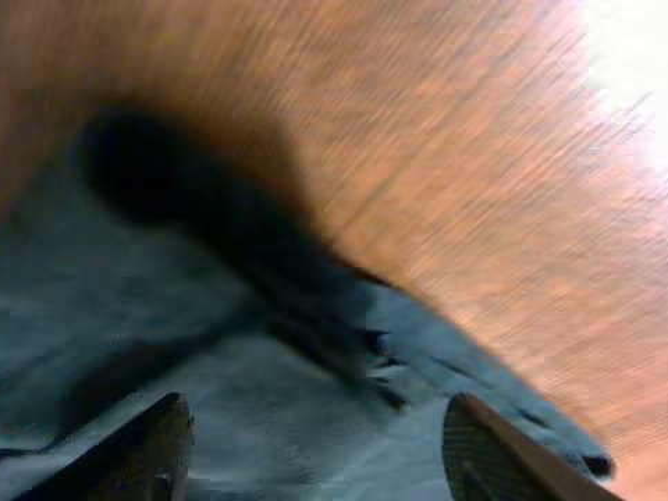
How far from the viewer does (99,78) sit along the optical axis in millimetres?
86

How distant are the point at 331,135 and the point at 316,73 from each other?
13 mm

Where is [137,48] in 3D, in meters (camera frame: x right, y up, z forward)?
(-0.037, 0.038, 0.082)

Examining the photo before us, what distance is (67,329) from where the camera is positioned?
0.133 m

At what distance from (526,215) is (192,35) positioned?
78mm

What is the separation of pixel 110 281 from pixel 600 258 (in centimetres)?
12.3

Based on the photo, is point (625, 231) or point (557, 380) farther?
point (557, 380)

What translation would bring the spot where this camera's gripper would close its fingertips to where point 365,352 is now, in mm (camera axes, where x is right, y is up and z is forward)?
(13, 5, 37)

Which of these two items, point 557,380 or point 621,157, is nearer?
point 621,157

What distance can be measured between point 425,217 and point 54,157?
84 mm

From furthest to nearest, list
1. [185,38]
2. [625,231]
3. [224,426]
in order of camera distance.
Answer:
[224,426], [625,231], [185,38]

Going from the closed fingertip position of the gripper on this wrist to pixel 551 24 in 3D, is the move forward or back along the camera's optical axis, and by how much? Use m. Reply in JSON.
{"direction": "back", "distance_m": 0.018}

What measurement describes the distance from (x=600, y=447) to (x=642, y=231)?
9.7 centimetres

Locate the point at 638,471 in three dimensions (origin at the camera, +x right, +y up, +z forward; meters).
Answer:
(0.112, -0.081, 0.170)

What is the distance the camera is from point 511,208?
100mm

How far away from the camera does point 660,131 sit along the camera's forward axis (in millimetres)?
88

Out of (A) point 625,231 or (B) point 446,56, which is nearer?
(B) point 446,56

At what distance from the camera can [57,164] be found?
9.8 cm

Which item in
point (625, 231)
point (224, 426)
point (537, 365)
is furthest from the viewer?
point (224, 426)

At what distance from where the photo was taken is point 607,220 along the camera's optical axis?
10.1cm

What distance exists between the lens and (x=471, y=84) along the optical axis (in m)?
0.084

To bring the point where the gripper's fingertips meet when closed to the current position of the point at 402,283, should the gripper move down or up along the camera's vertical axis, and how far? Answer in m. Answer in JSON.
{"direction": "up", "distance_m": 0.026}

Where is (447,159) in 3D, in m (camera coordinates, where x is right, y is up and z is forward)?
(0.023, 0.019, 0.093)

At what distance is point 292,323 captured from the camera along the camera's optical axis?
12.6 cm

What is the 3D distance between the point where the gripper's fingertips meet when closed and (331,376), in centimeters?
4.5

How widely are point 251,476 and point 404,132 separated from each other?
0.155 metres

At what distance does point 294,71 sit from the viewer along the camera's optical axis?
8.4 cm
